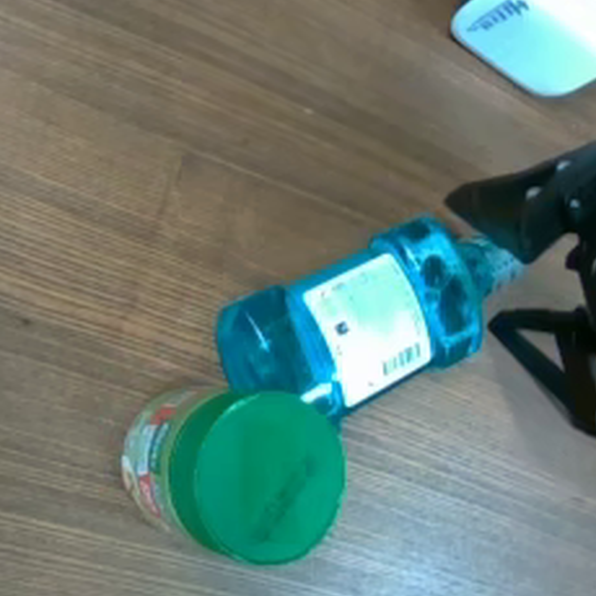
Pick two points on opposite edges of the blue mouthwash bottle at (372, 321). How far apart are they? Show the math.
Actual size ≈ 6.4 cm
Edge pixels: (345, 262), (400, 379)
Apparent size = sqrt((400 - 345)^2 + (379 - 262)^2) = 129 px
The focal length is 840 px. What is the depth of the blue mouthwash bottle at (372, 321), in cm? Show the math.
Distance from the camera = focal length * actual size / apparent size = 840 * 6.4 / 129 = 41.7 cm
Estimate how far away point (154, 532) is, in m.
0.385
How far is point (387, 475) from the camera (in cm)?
43.6
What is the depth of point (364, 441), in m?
0.432
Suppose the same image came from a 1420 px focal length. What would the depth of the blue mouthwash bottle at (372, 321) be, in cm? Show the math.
Distance from the camera = focal length * actual size / apparent size = 1420 * 6.4 / 129 = 70.4 cm
